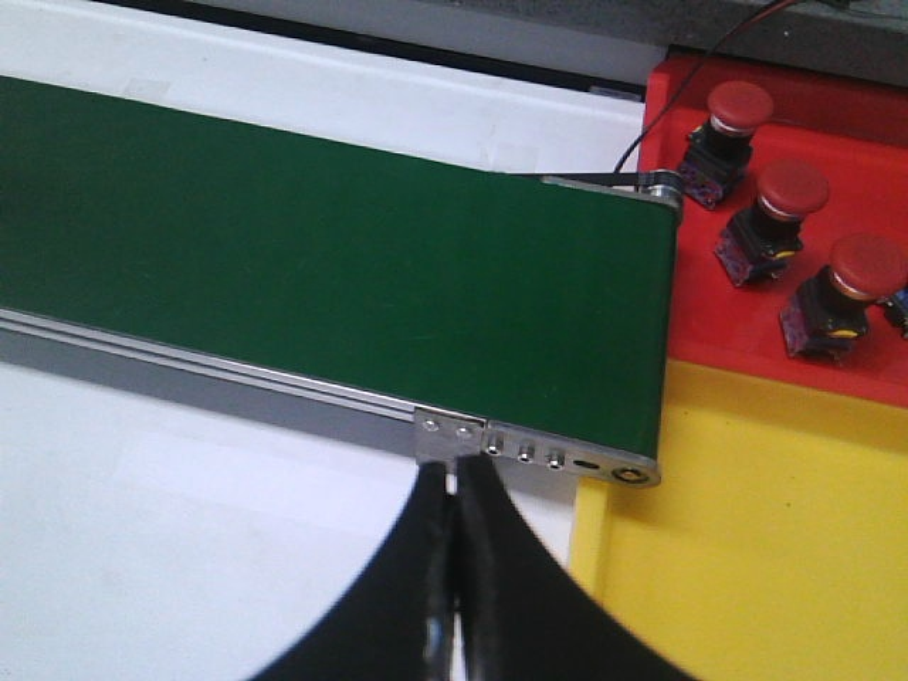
Q1. Is the gripper lined up with the small green board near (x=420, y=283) to within 2 in? Reply YES or NO.
A1. YES.

Q2. What lateral offset do the fingertips have to make up to be aligned with the yellow tray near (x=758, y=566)? Round it.
A2. 6 in to the right.

Q3. how far ahead along the gripper direction is the yellow tray
Round it.
A3. 7 in.

Q4. How far forward is the small green board, measured from the fingertips along where the gripper points? Round it.
A4. 9 in.

